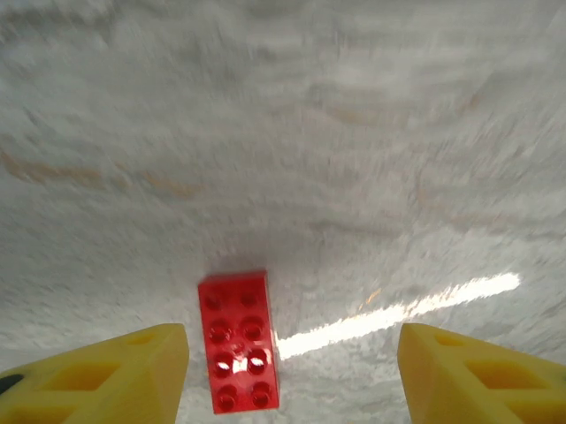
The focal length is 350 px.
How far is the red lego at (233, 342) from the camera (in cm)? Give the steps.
Real size ≈ 3.1 cm
Edges: (205, 345), (272, 339)
Size in the image = √((272 − 205)² + (345 − 339)²) = 67 px
Distance from the camera = focal length × real size / size in the image = 350 × 3.1 / 67 = 16.2 cm
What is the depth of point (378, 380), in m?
0.181
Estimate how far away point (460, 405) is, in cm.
6.1
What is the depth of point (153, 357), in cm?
7.2
